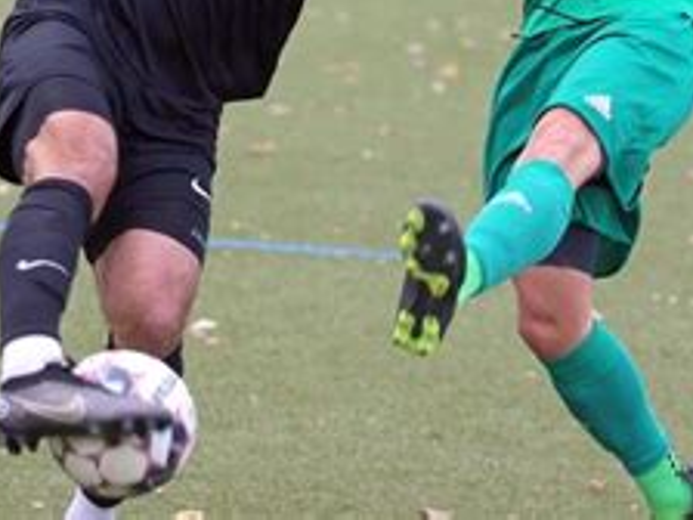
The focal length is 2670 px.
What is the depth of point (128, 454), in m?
5.012
